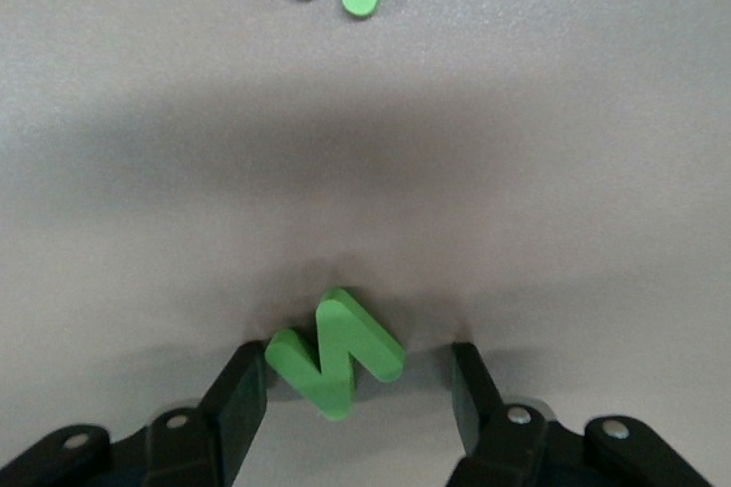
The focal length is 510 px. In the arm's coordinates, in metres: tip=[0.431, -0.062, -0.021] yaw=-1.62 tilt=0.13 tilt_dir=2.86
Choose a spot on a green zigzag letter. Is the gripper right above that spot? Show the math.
Green zigzag letter: at (350, 333)
Going straight down, the gripper lands at: (358, 363)
Gap right in the image ≈ 0.000 m
Gap up in the image ≈ 0.022 m
Image right, in the arm's axes = (cos(yaw), sin(yaw)) = (cos(-1.62), sin(-1.62)) = (-0.049, -0.999)
Image up, in the arm's axes = (-sin(yaw), cos(yaw)) = (0.999, -0.049)
Move = gap right × image right + gap up × image up = 0.000 × (-0.049, -0.999) + 0.022 × (0.999, -0.049) = (0.022, -0.001) m
Target = tip + move = (0.431, -0.062) + (0.022, -0.001) = (0.453, -0.063) m
Length of the move = √(0.022² + (-0.001)²) = 0.022 m
Lined up (within 0.02 m)? 0.022 ≥ 0.02, so no
